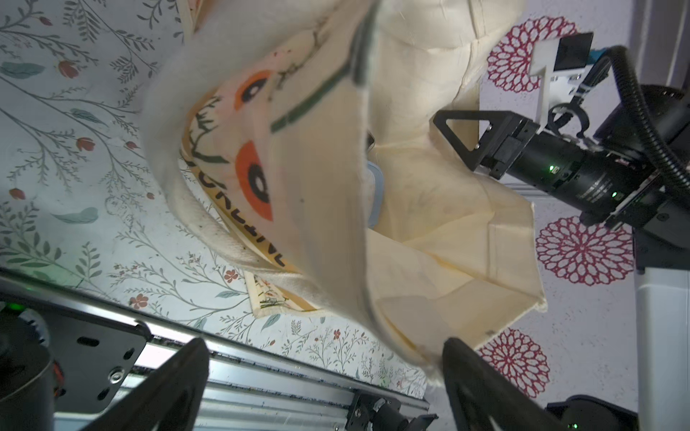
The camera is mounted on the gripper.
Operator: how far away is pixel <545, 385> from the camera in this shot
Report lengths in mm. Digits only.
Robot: 623
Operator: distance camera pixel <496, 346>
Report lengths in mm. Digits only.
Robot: 718
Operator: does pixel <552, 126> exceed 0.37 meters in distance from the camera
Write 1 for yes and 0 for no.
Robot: 0
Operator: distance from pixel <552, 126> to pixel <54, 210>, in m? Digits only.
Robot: 0.476
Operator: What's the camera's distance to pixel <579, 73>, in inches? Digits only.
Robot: 9.3
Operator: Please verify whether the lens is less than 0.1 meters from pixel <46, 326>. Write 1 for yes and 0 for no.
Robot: 0
